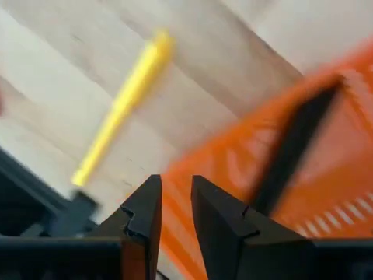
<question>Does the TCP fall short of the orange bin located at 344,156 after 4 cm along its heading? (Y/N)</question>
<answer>Y.</answer>
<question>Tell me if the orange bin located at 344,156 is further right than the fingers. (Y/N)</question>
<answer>Y.</answer>
